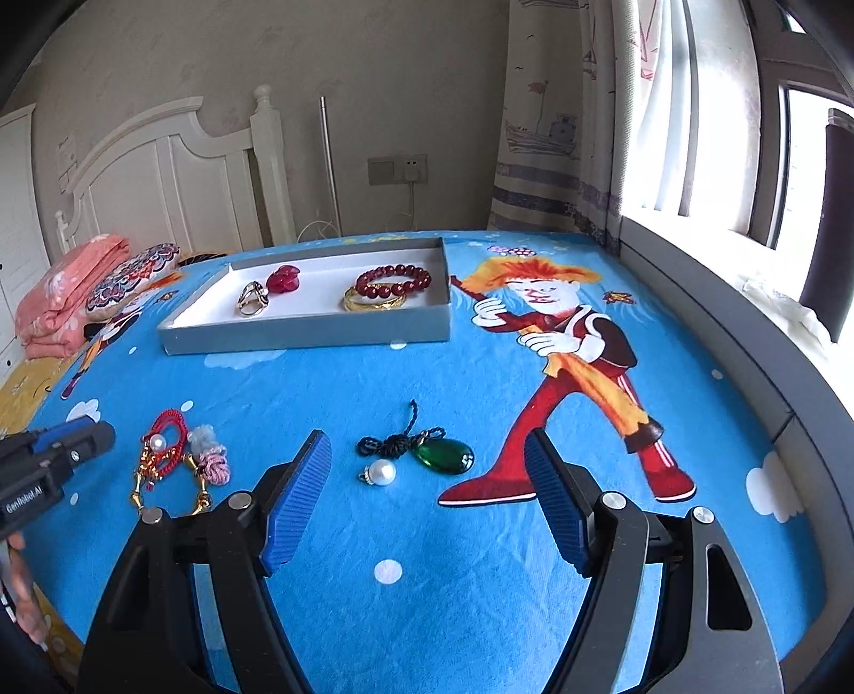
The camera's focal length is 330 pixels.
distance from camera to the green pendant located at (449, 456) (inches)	6.6
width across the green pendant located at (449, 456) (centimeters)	1.9
